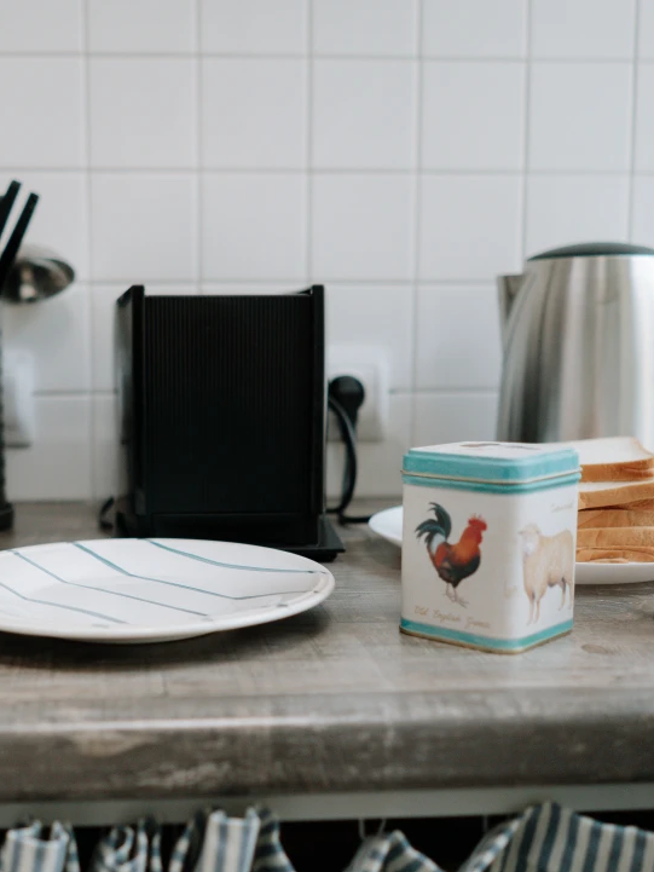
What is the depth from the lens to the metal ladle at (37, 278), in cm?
97.8
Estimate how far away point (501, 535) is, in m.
0.521
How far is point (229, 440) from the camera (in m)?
0.732
